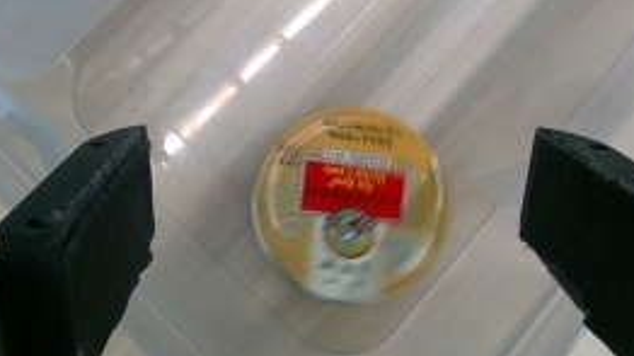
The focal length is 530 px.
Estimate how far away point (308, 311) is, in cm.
21.0
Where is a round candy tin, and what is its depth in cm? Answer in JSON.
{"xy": [347, 192], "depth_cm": 18.9}
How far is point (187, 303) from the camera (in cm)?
21.3
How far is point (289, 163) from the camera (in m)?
0.192
